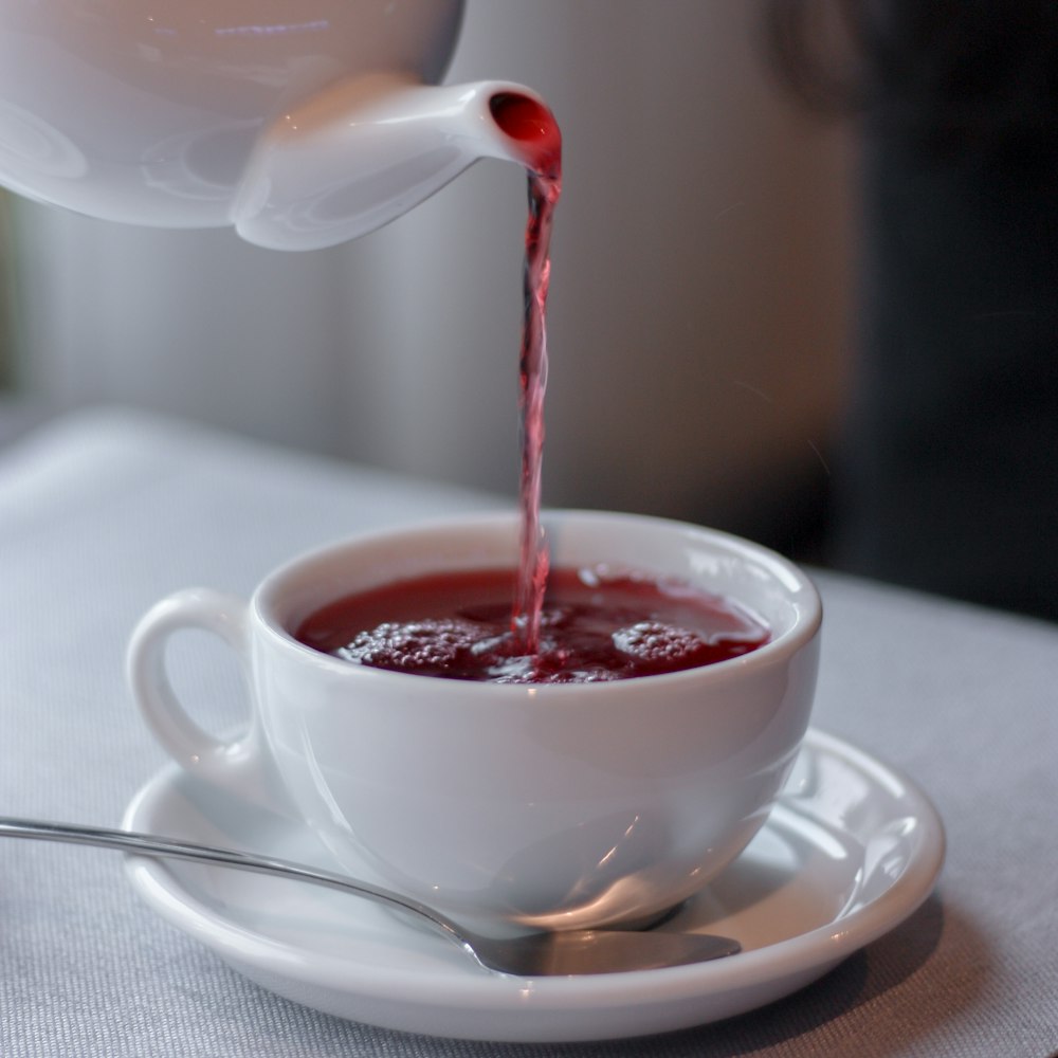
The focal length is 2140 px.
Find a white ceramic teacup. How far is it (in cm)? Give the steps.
Position in the image: (505, 745)
Edge pixels: (145, 713), (796, 745)
Apparent span = sqrt((796 - 145)^2 + (745 - 713)^2) = 652 px
True span: about 11.3 cm
Distance from the camera = focal length * true span / apparent span = 2140 * 11.3 / 652 = 37.1 cm
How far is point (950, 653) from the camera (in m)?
0.51
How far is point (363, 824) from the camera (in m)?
0.37
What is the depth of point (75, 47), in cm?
36.6
